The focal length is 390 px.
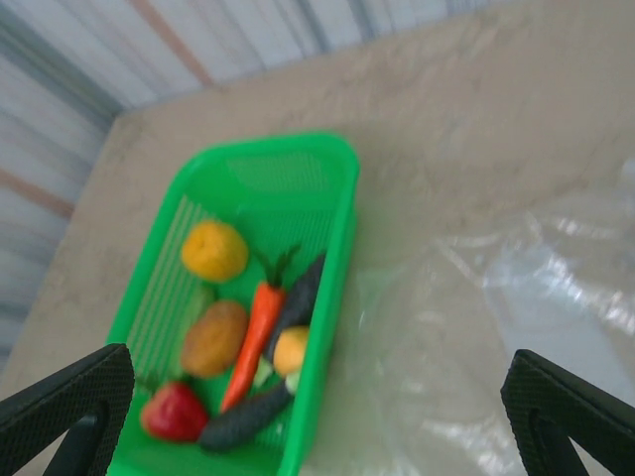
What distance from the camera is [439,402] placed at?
0.351 meters

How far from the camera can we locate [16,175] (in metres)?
0.756

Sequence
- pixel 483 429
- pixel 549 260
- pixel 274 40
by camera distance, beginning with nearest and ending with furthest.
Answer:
1. pixel 483 429
2. pixel 549 260
3. pixel 274 40

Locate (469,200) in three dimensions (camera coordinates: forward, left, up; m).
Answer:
(0.422, -0.167, 0.038)

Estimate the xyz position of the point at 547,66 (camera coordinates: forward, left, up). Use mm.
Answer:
(449, -269, 196)

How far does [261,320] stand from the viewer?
430mm

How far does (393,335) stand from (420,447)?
10.2cm

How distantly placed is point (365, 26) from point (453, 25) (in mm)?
145

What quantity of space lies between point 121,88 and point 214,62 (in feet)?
0.855

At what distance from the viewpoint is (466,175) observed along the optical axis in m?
0.435

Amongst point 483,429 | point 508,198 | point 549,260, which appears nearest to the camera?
point 483,429

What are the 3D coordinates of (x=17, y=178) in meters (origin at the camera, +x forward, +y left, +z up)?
(0.758, 0.583, 0.113)

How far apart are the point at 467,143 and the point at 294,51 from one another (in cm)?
38.9

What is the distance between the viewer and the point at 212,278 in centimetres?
48.4

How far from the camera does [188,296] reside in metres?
0.499

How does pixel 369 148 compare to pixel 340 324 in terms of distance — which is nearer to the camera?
pixel 340 324

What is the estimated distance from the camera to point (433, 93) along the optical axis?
0.507 m

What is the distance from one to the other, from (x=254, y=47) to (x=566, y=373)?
73.9 centimetres

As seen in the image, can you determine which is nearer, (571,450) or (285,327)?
(571,450)

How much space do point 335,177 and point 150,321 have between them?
0.278 m

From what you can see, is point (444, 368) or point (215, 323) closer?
point (444, 368)

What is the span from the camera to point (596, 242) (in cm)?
35.0

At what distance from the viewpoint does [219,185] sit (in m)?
0.533
